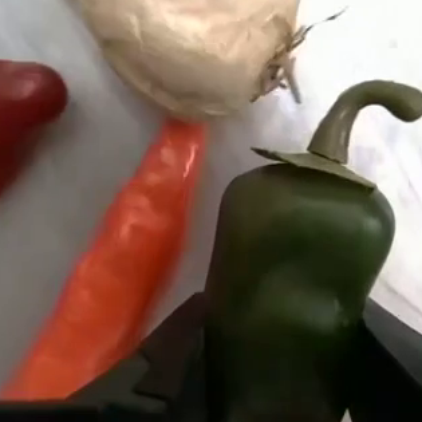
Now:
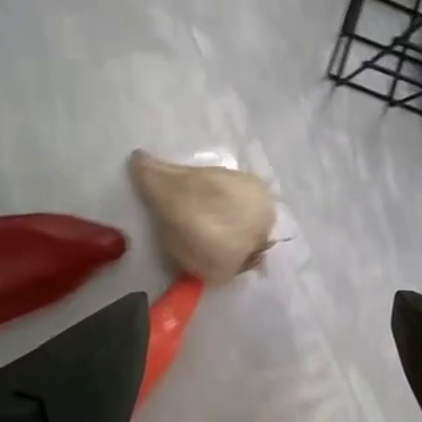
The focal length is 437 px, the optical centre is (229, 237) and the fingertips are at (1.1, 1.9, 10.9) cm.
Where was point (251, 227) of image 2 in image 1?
[260, 5]
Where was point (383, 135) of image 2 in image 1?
out of view
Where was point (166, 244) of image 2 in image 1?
[123, 73]
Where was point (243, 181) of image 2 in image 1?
out of view
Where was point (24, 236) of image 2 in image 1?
out of view
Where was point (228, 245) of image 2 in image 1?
[218, 54]
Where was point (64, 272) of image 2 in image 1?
out of view
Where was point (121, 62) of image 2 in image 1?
out of view
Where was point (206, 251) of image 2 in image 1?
[180, 73]
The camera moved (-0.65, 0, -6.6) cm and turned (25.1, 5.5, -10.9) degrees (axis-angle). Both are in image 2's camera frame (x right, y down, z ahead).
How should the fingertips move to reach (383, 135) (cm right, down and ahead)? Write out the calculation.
Match in image 1: out of view, so can't triangulate
Depth by eye ~ 21.9 cm
Right of the camera = (x - centre x) * depth / focal length = (383 - 229) * 21.9 / 437 = 7.7 cm
Down from the camera = (y - centre y) * depth / focal length = (135 - 237) * 21.9 / 437 = -5.1 cm
From the fingertips = (right, down, depth) - fingertips = (7.7, -5.1, 21.9) - (1.1, 1.9, 10.9) = (6.6, -7.0, 11.0) cm
Between the fingers? no
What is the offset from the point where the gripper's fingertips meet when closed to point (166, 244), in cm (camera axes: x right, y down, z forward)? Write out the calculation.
Match in image 1: (123, 73)
Lens distortion: small
With the camera's turn undone = (123, 73) rotated by (-25.1, -5.5, 10.9) degrees = (100, 249)
Shift in x = 100 - 166 = -66 px
Pixels from centre = 100 - 229 = -129 px
Depth = (focal length * move right - pixels from centre * move ahead) / shift = (437 * (-0.65) - (-129) * (-6.6)) / (-66) = (-284.05 - 851.4) / (-66) = -1135.45 / (-66) = 17.2 cm
Right of the camera = (x - centre x) * depth / focal length = (166 - 229) * 17.2 / 437 = -2.5 cm
Down from the camera = (y - centre y) * depth / focal length = (244 - 237) * 17.2 / 437 = 0.3 cm
From the fingertips = (right, down, depth) - fingertips = (-2.5, 0.3, 17.2) - (1.1, 1.9, 10.9) = (-3.6, -1.6, 6.3) cm
Between the fingers? no
